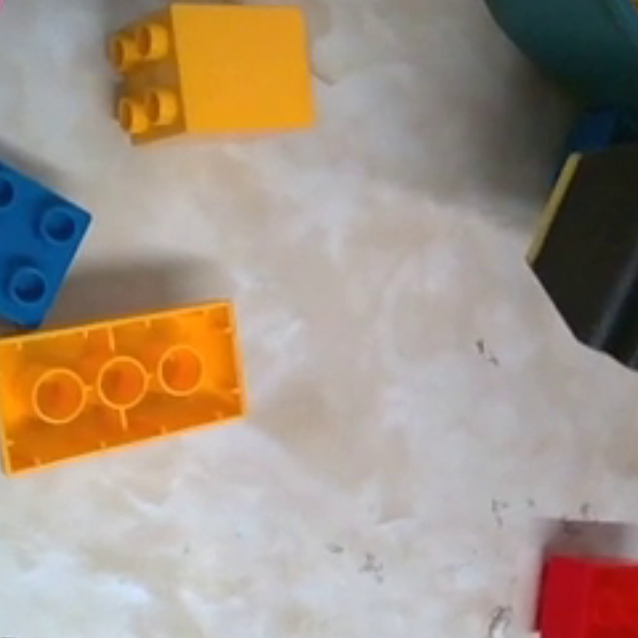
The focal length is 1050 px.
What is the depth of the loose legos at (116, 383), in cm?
26.5
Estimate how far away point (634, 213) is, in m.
0.27
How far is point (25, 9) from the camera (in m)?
0.26
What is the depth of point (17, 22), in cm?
26.0
